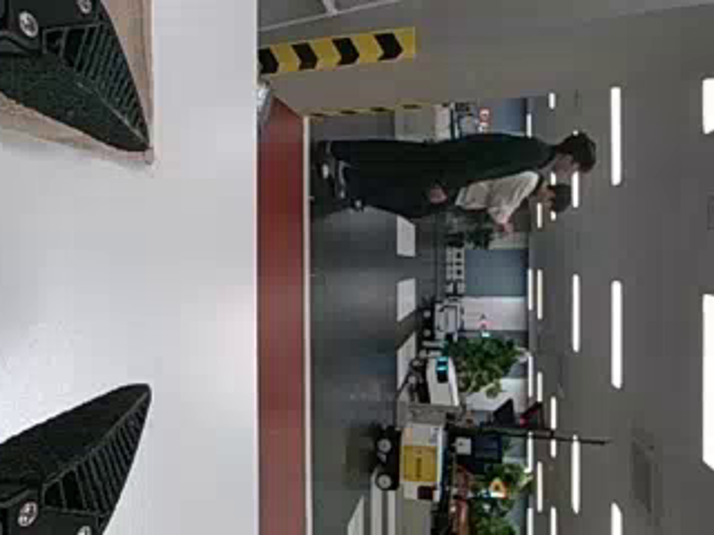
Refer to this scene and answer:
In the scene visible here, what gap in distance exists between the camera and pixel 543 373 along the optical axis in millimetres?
8929

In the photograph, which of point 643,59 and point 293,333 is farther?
point 293,333

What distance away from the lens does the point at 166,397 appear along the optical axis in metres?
0.376

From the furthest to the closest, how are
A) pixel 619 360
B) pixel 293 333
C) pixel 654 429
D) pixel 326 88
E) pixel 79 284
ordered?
pixel 619 360 > pixel 654 429 > pixel 293 333 > pixel 326 88 > pixel 79 284

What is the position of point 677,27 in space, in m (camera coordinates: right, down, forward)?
(1.247, -0.936, 1.915)

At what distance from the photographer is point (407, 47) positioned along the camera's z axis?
205.1 cm

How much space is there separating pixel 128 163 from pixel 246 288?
7.86 inches

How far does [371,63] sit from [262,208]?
35.54 inches

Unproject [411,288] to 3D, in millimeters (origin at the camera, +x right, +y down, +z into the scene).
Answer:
(874, 343, 7896)

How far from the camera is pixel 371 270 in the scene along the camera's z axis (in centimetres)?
505.7

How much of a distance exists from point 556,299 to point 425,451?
489.2 cm

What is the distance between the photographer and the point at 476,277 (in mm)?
10020

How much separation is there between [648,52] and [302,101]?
1648mm

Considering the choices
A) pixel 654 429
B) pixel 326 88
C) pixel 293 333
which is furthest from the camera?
pixel 654 429

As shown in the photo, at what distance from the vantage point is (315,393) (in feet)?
10.973

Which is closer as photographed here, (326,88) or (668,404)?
(326,88)

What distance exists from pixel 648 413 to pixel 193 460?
5.501 meters

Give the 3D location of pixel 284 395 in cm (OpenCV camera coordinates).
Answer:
(-42.9, 75.4, 283.6)

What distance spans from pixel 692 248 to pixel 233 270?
4.375 m

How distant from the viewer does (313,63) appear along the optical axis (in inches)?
85.30

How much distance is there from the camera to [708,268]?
141.51 inches

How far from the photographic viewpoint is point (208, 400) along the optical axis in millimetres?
436
